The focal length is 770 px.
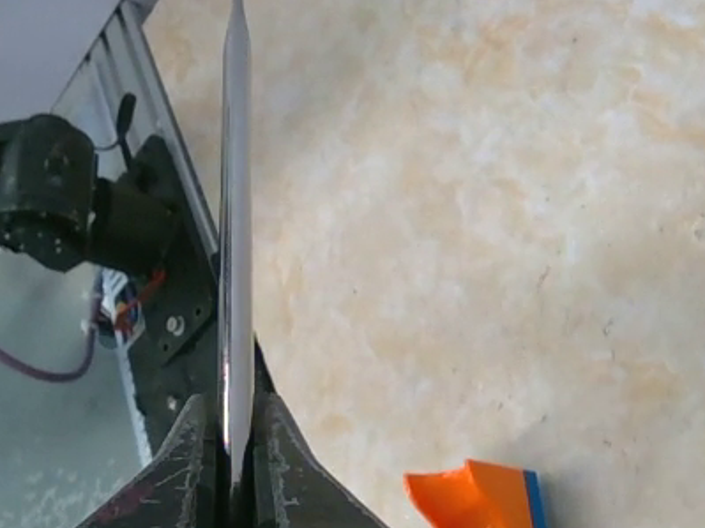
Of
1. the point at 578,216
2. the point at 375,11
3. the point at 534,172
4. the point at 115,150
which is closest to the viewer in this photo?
the point at 578,216

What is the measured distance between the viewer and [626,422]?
31.1 cm

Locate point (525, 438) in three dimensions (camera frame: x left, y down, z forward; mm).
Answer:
(-74, 76, 338)

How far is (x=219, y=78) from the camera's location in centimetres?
58.8

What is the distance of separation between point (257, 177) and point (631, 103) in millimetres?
254

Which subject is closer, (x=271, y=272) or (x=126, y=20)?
(x=271, y=272)

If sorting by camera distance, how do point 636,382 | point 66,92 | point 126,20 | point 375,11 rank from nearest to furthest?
point 636,382
point 375,11
point 126,20
point 66,92

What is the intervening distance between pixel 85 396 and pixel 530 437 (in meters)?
0.394

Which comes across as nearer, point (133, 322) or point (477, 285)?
point (477, 285)

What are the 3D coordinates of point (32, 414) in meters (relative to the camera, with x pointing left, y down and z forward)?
(0.288, 0.134, 0.652)

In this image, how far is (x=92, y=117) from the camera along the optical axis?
2.375ft

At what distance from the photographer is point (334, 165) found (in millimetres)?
472

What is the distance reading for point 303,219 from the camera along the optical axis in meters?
0.477

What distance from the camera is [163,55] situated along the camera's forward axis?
66.5 centimetres

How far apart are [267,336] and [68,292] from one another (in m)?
0.284

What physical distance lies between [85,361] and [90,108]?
10.54 inches

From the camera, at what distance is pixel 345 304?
0.434m

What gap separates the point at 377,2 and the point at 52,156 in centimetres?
22.3

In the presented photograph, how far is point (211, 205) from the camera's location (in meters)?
0.552

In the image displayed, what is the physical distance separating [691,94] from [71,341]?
50.9 centimetres

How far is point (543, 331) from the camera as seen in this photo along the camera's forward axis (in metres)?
0.347

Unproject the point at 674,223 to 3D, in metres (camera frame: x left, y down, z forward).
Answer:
(-0.126, -0.016, 0.322)

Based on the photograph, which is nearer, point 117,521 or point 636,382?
point 117,521
